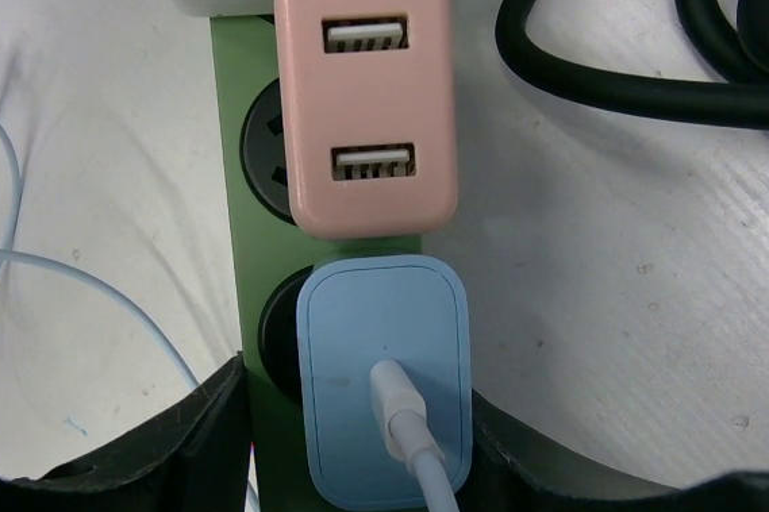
To get the pink adapter at column 361, row 41 onto the blue adapter at column 368, row 311, is the required image direction down or up?
A. down B. up
=> A. down
Would the gripper's fingertips be past the pink adapter at column 361, row 41 after a 2 centimeters push forward?
A. No B. Yes
=> B. Yes
